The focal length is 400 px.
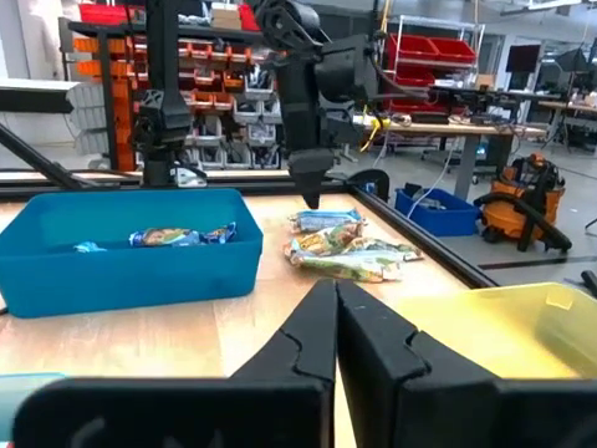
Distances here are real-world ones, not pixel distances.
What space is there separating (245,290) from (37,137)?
4.004 m

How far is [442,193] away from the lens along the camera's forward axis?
10.070ft

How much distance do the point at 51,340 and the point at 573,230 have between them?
367.2 centimetres

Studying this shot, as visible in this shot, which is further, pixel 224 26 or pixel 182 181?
pixel 224 26

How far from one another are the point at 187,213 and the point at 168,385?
20.61 inches

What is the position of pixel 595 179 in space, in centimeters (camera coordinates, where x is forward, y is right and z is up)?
(430.4, 317.4, 47.2)

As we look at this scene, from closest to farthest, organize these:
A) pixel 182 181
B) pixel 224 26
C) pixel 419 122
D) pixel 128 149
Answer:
pixel 182 181 < pixel 224 26 < pixel 128 149 < pixel 419 122

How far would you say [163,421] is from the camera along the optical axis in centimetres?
3.5

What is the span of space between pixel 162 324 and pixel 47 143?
12.919ft

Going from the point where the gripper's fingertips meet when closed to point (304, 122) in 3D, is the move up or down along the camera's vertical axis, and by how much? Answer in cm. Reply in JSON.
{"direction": "up", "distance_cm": 15.5}

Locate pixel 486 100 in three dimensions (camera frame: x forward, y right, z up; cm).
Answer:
(348.5, 162.6, 106.9)

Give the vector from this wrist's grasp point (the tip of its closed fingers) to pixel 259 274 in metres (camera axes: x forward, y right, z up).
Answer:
(0.371, -0.057, -0.041)

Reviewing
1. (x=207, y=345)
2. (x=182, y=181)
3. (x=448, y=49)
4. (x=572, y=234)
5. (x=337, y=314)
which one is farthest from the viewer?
(x=448, y=49)

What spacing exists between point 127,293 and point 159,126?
0.361 m

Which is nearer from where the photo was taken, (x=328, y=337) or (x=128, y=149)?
(x=328, y=337)

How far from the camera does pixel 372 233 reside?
616mm

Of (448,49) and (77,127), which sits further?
(448,49)

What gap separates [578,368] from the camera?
0.346 metres

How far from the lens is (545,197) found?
260.9cm

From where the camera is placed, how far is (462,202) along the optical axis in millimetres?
2950

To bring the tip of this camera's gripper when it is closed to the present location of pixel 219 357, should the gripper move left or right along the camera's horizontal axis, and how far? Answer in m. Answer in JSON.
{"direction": "left", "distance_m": 0.077}

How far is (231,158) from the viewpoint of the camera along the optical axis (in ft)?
7.830

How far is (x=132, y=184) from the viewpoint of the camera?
72.3 cm

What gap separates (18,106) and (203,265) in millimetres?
4076

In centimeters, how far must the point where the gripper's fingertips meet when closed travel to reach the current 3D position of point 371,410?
3.9

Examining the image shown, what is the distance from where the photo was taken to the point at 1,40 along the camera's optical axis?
4117mm

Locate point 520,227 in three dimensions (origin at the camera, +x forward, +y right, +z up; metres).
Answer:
(2.708, 1.492, -0.022)
